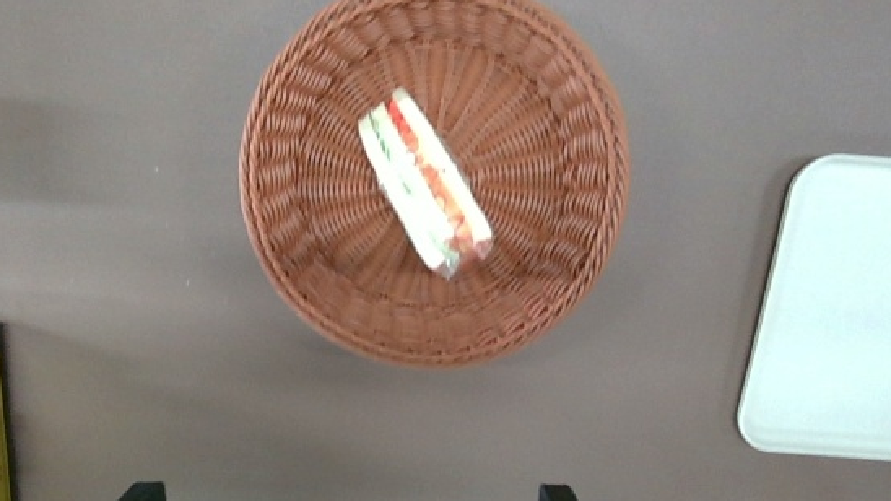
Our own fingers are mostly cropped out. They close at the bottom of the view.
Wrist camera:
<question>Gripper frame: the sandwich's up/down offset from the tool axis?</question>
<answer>Up 7.8 cm</answer>
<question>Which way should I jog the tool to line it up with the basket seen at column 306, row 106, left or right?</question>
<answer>Left</answer>
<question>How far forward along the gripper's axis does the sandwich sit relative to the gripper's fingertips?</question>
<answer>29.3 cm</answer>
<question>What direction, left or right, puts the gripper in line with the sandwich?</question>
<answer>Right</answer>
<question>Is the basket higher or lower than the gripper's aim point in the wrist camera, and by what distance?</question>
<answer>Up 14.0 cm</answer>
